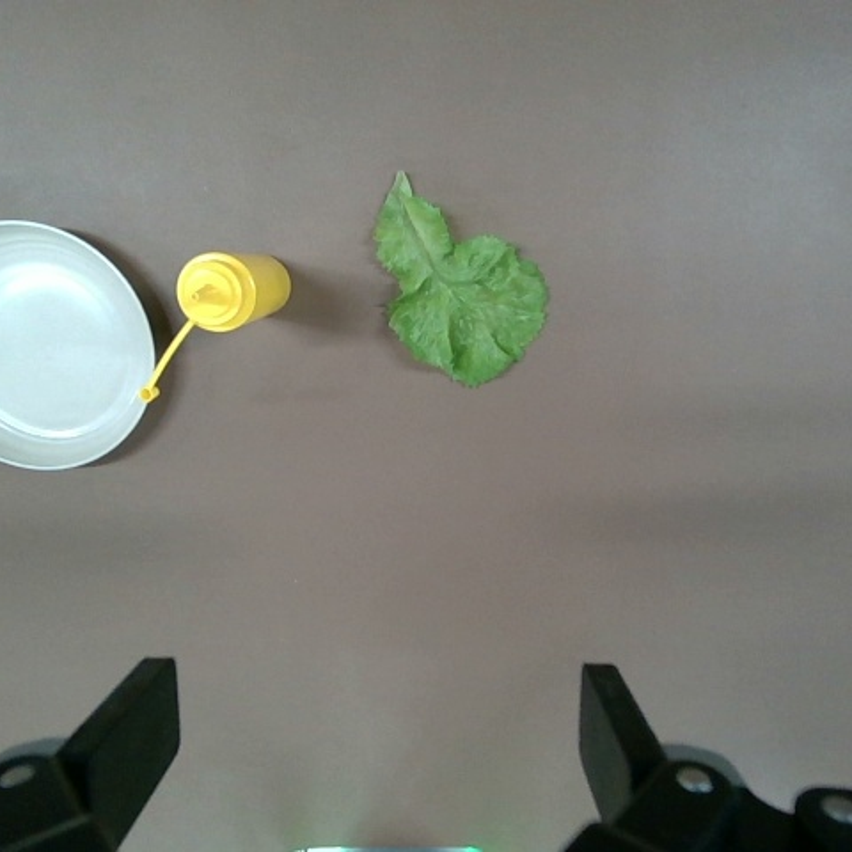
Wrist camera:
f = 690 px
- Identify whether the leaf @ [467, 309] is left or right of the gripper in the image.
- right
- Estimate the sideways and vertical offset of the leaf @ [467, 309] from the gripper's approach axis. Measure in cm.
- right 4.4 centimetres and up 10.9 centimetres
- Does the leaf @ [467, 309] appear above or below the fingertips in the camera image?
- above
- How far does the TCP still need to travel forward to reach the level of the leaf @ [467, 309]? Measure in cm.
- 39.3 centimetres
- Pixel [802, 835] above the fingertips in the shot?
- no
